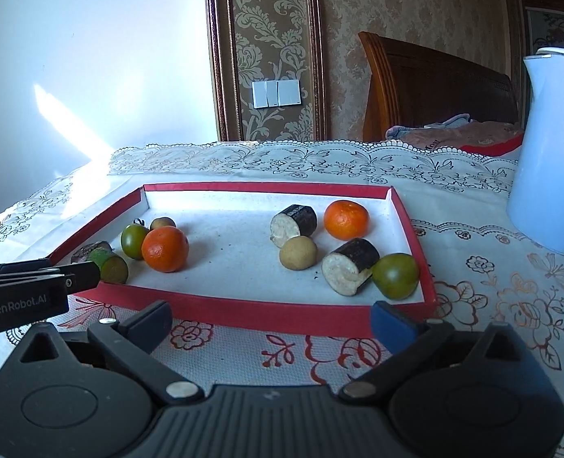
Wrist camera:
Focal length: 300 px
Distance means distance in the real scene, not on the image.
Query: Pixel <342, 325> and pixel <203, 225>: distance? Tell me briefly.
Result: ~207 millimeters
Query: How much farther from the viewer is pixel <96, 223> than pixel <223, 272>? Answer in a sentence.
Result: It's 39 millimeters deeper.
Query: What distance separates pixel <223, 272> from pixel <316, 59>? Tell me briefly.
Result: About 969 millimeters, straight-line.
